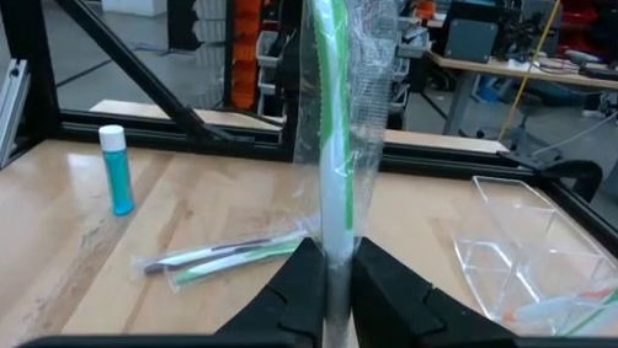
How far is the point at (298,70) to the green toothbrush seen at (330,146)?
Answer: 42.7 centimeters.
How far does the camera sit from the green toothbrush seen at (330,146)?
Answer: 9.6 centimeters.
Which is nearer in depth, the point at (384,78) or the small blue tube seen at (117,167)?
Answer: The point at (384,78).
Estimate the distance from the camera to the toothbrushing station seen at (516,257).
Answer: 42.9 centimeters.
